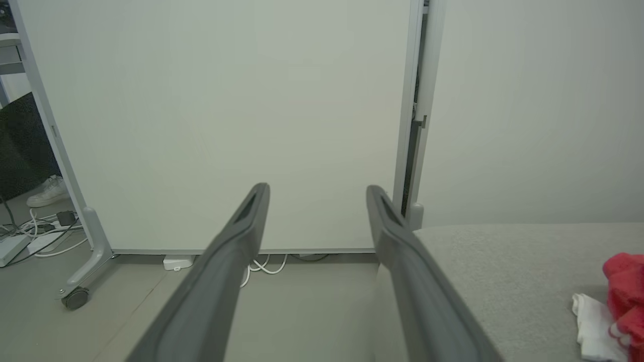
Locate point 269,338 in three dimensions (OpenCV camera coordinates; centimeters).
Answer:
(-12.6, 39.6, 60.6)

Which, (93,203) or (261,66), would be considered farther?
(93,203)

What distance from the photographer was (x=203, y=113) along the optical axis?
2.090 ft

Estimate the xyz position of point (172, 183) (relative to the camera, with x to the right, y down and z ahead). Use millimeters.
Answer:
(-434, 10, 717)

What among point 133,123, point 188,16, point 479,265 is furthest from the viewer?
point 133,123

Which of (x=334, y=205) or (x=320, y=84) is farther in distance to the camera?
(x=334, y=205)

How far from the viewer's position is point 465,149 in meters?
0.654

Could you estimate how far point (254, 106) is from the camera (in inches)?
24.72

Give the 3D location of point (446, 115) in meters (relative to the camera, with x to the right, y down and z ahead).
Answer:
(0.324, -0.166, 0.624)

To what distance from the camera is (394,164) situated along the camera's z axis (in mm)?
681

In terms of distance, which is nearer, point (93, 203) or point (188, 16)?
point (188, 16)

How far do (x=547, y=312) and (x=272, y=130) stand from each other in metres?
0.609

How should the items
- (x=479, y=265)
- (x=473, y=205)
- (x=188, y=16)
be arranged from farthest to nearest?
(x=473, y=205)
(x=188, y=16)
(x=479, y=265)

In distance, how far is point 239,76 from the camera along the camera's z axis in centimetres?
60.0

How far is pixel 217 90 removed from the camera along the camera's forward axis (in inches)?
24.20

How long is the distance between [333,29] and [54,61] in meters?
0.720

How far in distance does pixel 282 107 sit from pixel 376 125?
24.7 cm

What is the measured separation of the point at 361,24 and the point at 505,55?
13.74 inches

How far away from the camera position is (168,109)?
63.5 centimetres

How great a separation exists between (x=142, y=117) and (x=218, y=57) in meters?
0.269

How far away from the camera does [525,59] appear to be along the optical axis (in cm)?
55.9

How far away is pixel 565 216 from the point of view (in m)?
0.717

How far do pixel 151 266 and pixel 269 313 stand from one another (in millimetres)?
497
